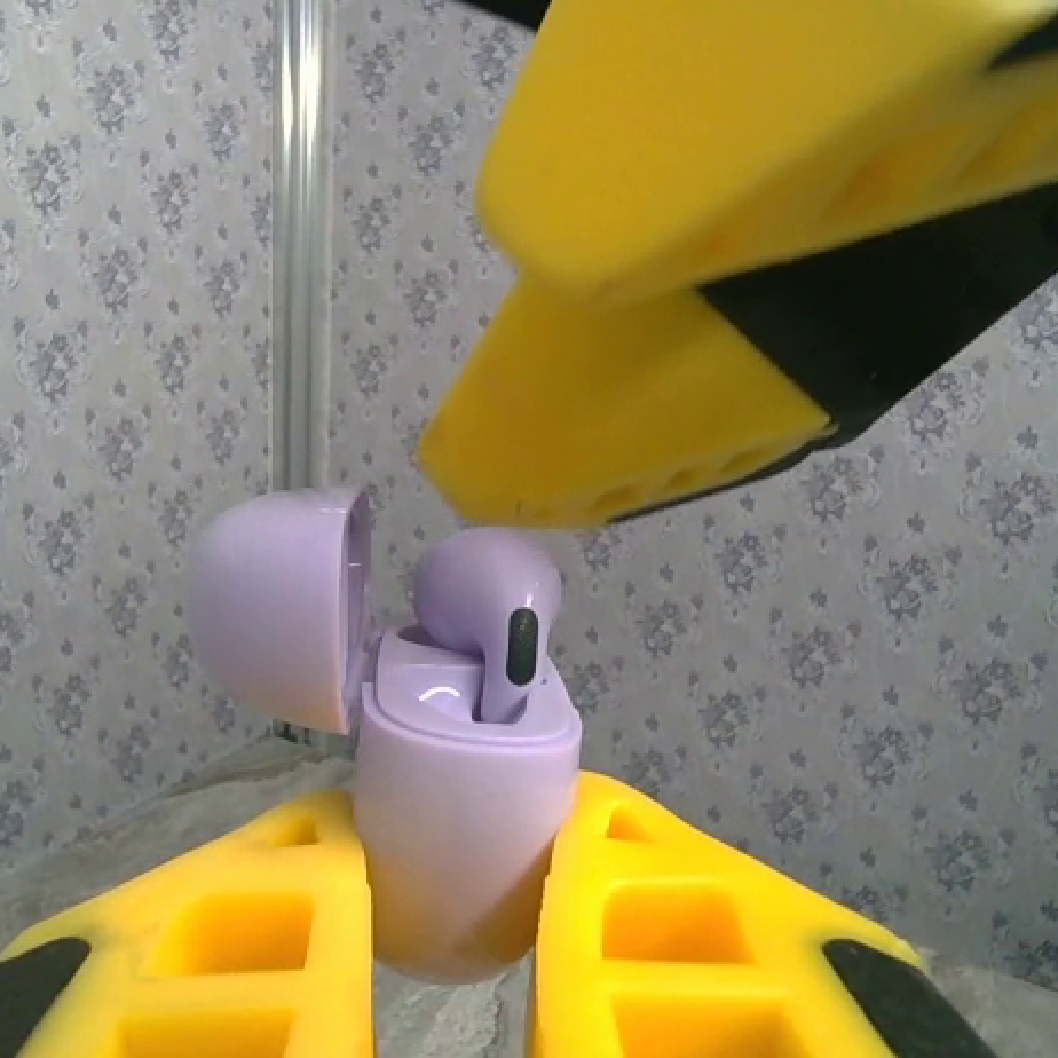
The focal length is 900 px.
[request] Would the lid have to move leftward in the picture to reach its centre?
[reply] no
[request] To look directly at the lid, should a person sharing the camera's viewpoint turn right or left?
[reply] left
